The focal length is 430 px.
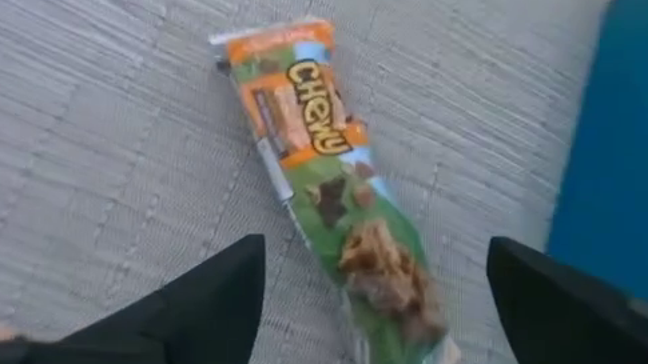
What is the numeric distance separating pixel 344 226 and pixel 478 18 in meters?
0.115

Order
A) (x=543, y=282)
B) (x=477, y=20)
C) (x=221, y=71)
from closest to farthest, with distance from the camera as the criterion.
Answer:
(x=543, y=282)
(x=221, y=71)
(x=477, y=20)

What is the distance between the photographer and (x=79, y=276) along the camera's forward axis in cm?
12.8

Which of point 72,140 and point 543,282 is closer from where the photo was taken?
point 543,282

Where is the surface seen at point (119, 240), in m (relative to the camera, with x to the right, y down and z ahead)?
(-0.062, 0.018, 0.133)

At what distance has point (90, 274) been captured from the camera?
12.9cm

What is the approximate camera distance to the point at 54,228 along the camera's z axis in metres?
0.129

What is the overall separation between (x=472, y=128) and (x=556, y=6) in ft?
0.261

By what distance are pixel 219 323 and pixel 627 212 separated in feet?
0.457

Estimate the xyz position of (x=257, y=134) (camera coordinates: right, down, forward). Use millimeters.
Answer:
(-20, -14, 132)

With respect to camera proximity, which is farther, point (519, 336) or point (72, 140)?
point (72, 140)

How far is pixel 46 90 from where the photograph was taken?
134 millimetres

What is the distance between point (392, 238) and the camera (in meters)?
0.133

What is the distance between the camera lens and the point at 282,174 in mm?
130

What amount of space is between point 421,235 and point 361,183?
4.1 centimetres

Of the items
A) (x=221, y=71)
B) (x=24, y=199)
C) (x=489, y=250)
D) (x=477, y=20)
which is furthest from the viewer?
(x=477, y=20)

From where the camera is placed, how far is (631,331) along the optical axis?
61 millimetres

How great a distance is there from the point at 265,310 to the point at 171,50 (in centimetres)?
9.1

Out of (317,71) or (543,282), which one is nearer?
(543,282)

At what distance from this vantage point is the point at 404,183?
162 millimetres

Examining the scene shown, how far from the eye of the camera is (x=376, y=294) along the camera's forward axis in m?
0.129

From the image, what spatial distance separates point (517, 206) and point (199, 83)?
0.130 m

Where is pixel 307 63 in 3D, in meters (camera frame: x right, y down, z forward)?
(-0.005, -0.038, 0.139)
